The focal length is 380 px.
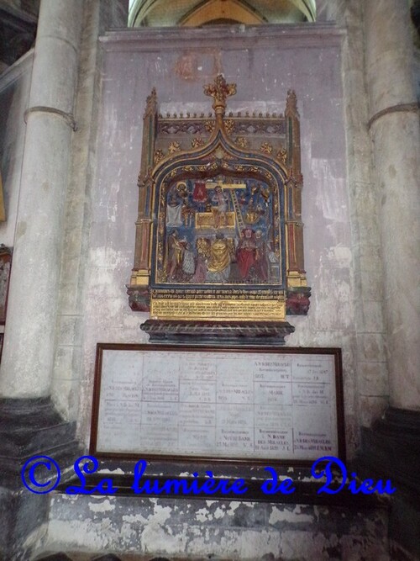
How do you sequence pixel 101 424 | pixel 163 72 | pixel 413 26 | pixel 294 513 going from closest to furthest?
pixel 294 513, pixel 101 424, pixel 163 72, pixel 413 26

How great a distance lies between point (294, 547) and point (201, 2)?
31.6 ft

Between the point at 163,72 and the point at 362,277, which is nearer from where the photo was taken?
the point at 362,277

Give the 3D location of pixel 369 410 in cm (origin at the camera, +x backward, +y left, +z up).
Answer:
(-352, -148, -121)

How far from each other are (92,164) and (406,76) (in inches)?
133

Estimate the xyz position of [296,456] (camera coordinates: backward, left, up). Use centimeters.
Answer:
(-349, -79, -162)

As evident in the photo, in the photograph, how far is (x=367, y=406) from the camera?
11.6 feet

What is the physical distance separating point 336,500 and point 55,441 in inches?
95.6

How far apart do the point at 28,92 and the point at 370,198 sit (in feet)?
13.8

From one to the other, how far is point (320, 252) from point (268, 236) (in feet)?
1.85

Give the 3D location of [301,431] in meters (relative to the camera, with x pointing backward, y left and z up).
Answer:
(-3.54, -0.85, -1.41)

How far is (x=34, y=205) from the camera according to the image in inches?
146

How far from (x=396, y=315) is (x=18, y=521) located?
3.49 meters

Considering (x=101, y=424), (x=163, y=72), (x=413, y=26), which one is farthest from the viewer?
(x=413, y=26)

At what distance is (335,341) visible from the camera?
3748 millimetres

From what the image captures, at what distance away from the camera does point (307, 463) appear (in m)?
3.46

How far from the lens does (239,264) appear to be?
3959 mm

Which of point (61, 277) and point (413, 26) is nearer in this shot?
point (61, 277)

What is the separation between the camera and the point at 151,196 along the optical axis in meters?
4.09

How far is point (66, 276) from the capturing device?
12.9 ft

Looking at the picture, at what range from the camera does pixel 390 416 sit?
10.7 feet

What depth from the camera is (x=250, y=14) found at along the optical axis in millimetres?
8219
